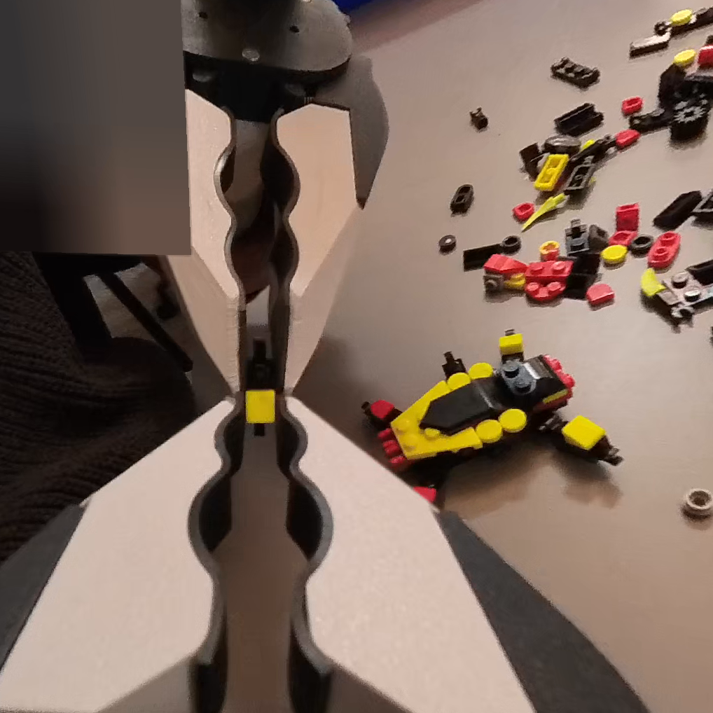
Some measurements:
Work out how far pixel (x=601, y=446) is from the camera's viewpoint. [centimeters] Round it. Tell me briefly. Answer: The camera is separated from pixel (x=601, y=446) by 19 cm.
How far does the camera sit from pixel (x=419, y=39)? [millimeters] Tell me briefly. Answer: The estimated depth of pixel (x=419, y=39) from the camera is 454 mm.
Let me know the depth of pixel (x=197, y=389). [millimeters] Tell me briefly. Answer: The camera is separated from pixel (x=197, y=389) by 293 mm.
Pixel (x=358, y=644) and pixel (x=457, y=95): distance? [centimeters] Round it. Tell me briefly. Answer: Pixel (x=358, y=644) and pixel (x=457, y=95) are 37 cm apart.
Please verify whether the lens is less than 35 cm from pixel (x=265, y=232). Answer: Yes.
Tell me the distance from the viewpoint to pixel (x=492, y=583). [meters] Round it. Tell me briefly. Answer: In this image, the depth of pixel (x=492, y=583) is roughly 0.08 m.
